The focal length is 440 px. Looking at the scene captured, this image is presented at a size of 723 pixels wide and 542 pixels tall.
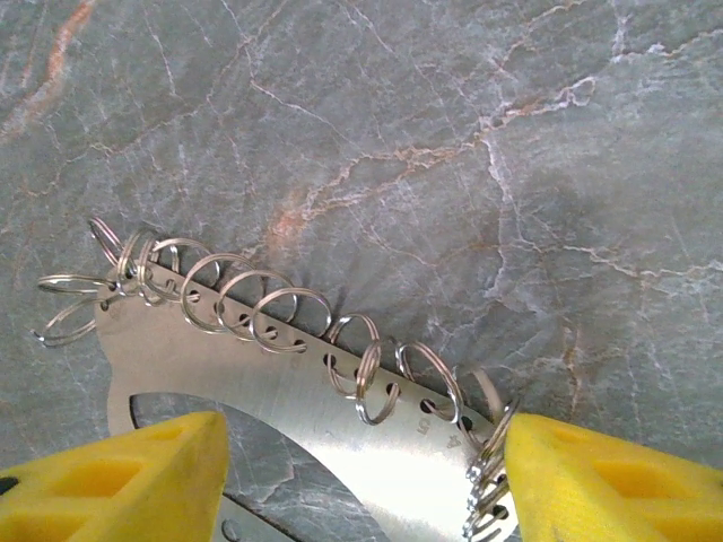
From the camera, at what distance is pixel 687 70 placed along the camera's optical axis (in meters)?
0.095

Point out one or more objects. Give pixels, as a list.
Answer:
- keyring (260, 339)

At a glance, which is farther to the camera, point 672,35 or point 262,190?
point 262,190

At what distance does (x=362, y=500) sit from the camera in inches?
5.01

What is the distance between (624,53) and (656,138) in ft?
0.068

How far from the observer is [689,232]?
9.7cm

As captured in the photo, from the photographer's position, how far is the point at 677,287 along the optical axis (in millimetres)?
98

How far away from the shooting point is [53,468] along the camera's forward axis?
6.7 centimetres

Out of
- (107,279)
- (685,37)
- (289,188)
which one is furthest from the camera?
(107,279)

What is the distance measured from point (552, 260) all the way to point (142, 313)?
0.432 ft

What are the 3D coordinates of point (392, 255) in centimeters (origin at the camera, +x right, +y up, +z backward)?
(0.7, 0.3, -12.1)

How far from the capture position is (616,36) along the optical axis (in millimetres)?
99

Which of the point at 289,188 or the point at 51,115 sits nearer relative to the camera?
the point at 289,188

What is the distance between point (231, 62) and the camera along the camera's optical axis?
0.442 ft

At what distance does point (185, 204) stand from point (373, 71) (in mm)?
73

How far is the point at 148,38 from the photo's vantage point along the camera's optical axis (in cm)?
14.5

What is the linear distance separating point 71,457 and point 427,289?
0.083 meters

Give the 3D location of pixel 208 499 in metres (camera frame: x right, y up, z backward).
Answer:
(-0.030, -0.045, -0.084)
